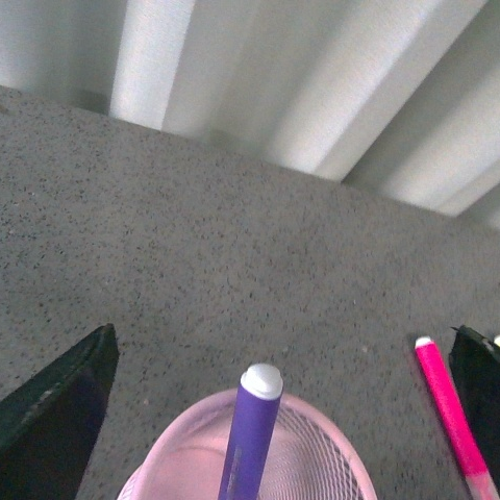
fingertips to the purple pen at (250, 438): 0.054 m
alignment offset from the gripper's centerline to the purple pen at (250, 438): left: 0.007 m / down: 0.052 m
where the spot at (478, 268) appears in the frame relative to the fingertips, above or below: above
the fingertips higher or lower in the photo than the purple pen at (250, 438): higher
